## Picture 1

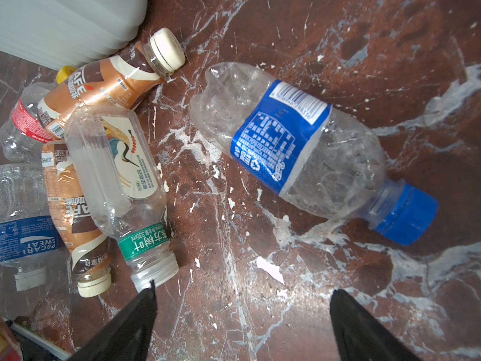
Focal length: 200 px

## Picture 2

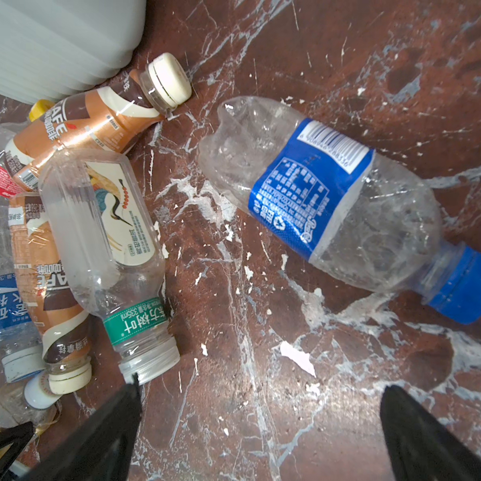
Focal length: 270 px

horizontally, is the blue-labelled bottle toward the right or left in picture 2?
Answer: right
